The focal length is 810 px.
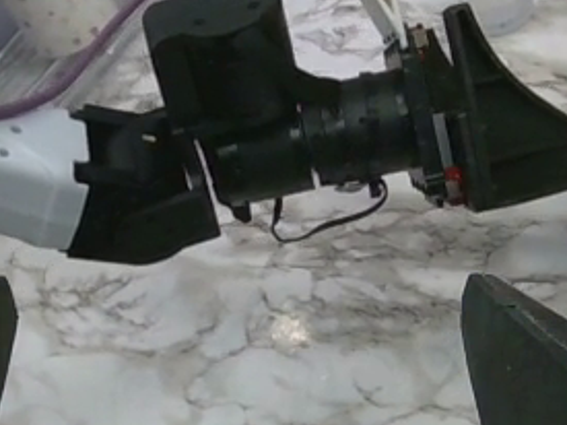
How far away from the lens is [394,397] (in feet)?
1.753

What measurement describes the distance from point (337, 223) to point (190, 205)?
9.49 inches

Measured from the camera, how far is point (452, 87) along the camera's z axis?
1.314 ft

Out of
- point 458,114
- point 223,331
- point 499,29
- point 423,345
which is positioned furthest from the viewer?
point 499,29

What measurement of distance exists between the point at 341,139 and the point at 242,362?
23.2 centimetres

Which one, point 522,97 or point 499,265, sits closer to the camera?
point 522,97

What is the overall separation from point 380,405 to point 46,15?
565 mm

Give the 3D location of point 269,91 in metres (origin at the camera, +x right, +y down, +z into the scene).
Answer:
(-0.007, -0.060, 0.399)

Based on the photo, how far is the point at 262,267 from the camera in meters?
0.643

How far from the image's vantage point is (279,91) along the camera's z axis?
0.403 meters

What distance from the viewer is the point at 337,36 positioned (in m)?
0.803

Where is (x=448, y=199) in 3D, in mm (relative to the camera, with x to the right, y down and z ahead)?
(84, -7, 417)

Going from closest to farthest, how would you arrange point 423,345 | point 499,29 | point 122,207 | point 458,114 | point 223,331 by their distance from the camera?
point 458,114 → point 122,207 → point 423,345 → point 223,331 → point 499,29

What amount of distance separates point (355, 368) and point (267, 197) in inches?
6.79

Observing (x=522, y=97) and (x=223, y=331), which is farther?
(x=223, y=331)

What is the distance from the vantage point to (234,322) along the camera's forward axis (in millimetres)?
617

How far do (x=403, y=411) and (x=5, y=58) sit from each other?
2.303 feet

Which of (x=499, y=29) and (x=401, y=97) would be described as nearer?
(x=401, y=97)

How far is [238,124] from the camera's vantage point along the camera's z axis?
0.411 m

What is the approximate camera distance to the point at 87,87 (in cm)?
89.5

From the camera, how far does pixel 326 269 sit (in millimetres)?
620

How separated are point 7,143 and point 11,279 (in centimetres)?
36.7

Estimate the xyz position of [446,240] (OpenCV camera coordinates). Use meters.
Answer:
(0.119, 0.020, 0.599)
